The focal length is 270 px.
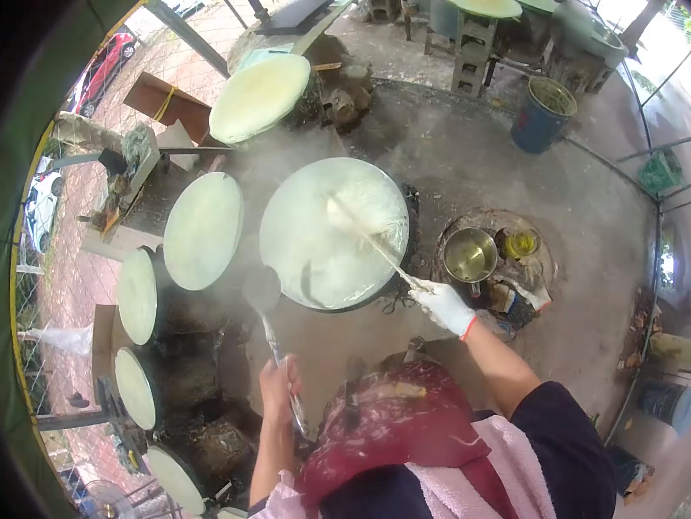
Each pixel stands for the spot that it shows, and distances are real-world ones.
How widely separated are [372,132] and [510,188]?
0.894 m

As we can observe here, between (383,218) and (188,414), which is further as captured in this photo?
(188,414)

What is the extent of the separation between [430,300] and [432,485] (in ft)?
1.186

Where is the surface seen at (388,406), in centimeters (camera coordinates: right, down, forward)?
(7.7, 28.2, 45.4)

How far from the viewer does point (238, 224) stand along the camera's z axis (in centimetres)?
71.5

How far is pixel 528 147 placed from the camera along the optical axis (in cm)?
126.4

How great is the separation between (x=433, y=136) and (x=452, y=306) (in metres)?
1.316

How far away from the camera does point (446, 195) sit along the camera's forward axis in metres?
1.355

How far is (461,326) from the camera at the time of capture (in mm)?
440

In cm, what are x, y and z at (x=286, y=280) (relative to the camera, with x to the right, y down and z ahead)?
(-14.7, 5.1, 65.2)

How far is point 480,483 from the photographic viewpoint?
0.149 metres

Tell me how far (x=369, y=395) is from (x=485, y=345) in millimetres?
272

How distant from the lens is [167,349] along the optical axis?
95.4cm

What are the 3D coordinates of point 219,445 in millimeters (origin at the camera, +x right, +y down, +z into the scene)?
(-645, 866, 942)

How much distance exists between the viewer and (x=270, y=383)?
1.290 ft

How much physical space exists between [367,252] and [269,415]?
403 millimetres

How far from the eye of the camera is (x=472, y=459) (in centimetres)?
17.9

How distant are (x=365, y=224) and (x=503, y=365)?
1.377ft

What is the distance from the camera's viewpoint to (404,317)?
1.294 m
